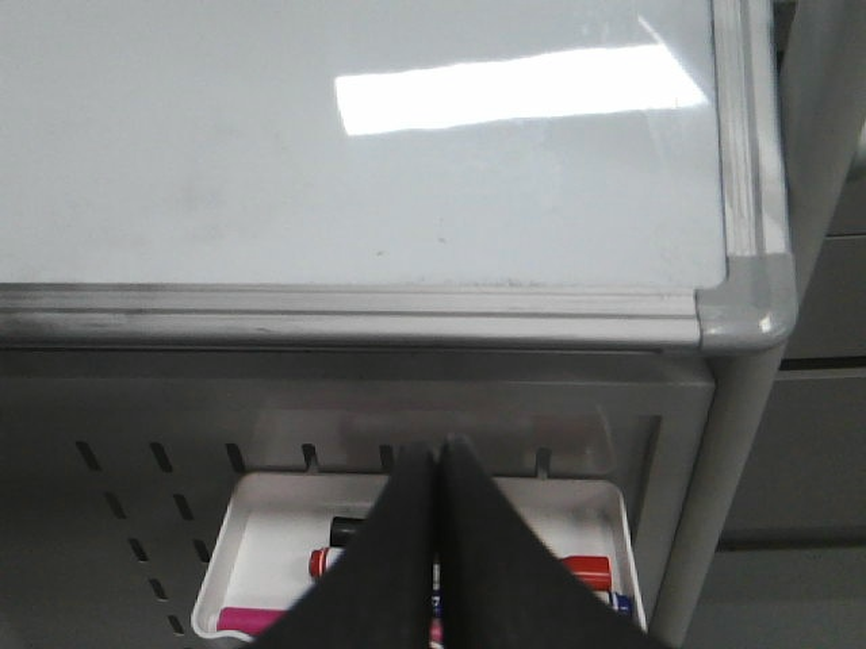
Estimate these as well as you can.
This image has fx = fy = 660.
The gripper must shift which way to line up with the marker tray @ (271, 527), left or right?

left

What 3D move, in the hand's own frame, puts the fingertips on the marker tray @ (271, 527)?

85 mm left, 156 mm down and 186 mm forward

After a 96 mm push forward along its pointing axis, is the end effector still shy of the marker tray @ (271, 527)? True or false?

true

